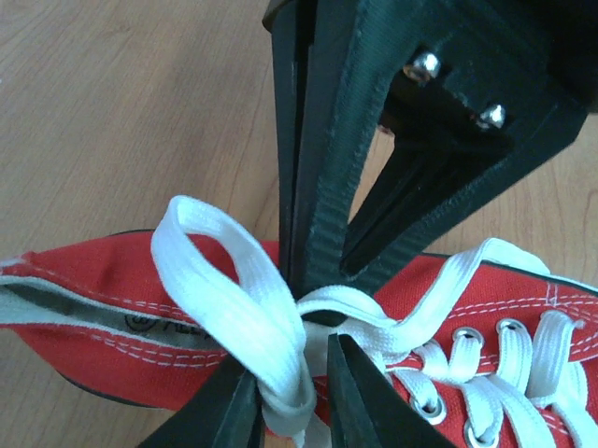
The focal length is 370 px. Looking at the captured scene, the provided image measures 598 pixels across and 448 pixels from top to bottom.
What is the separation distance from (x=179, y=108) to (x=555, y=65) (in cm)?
18.3

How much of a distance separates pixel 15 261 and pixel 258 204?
107mm

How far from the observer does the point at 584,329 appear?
0.398 feet

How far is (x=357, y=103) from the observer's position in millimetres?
69

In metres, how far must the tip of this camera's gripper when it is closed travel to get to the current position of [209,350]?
0.03

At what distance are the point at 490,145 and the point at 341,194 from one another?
3.9 centimetres

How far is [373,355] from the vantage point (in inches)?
3.91

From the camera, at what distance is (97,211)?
7.08 inches

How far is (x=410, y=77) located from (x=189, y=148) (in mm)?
149

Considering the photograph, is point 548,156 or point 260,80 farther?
point 260,80

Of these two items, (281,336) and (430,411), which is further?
(430,411)

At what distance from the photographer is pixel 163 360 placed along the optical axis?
9.5cm

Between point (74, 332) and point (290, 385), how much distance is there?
6.4cm

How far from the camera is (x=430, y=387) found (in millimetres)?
103

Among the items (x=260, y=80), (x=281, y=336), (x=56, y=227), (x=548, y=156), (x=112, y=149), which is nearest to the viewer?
(x=281, y=336)

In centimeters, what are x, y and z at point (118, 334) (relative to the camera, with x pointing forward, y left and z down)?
(9.6, 4.7, 2.9)

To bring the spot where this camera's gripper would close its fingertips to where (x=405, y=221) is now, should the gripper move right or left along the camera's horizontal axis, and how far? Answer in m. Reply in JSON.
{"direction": "right", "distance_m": 0.027}

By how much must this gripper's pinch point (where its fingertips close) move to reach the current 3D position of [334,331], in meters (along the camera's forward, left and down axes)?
(0.001, -0.010, -0.006)

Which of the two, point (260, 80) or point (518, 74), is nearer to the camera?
point (518, 74)

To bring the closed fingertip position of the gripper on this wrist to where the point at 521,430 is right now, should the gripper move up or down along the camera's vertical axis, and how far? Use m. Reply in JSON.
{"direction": "down", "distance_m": 0.021}

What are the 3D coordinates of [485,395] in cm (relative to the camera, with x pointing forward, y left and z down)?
(10.4, -5.4, 4.9)

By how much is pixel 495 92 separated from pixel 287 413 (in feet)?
0.25

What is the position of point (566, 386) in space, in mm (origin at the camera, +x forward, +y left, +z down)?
(111, -83, 50)

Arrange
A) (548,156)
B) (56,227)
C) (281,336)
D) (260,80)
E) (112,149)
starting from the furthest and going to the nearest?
(260,80) → (112,149) → (56,227) → (548,156) → (281,336)

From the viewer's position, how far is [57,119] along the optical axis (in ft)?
0.67

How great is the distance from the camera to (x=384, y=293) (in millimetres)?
134

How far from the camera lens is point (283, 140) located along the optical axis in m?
0.09
